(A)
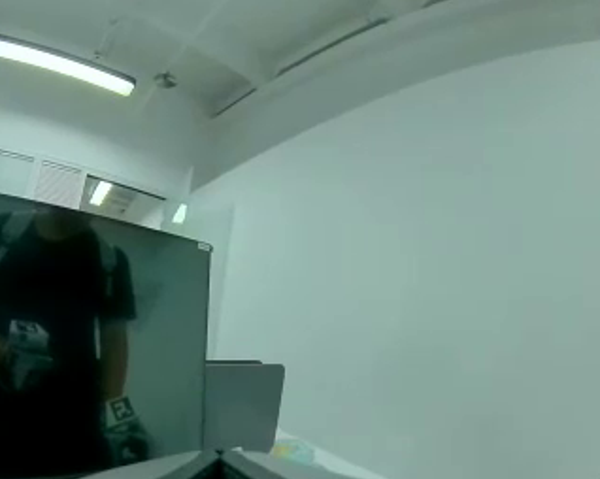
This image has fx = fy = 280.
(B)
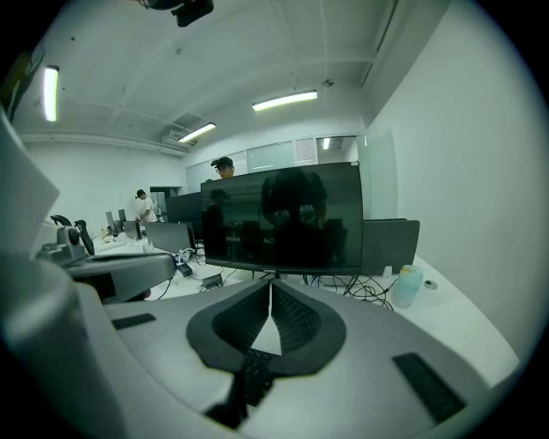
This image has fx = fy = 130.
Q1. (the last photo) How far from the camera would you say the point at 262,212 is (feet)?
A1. I'd estimate 1.4 ft.

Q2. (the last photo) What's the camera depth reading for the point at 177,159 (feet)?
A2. I'd estimate 11.0 ft.

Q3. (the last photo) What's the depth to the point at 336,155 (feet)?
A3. Roughly 8.3 ft.

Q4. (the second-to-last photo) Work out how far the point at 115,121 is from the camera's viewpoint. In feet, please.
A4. 8.1 ft or so.

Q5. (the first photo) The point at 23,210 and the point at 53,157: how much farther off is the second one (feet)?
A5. Roughly 5.7 ft.

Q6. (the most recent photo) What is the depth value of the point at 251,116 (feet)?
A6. It's 8.6 ft away.

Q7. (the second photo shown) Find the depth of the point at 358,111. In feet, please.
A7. About 6.4 ft.

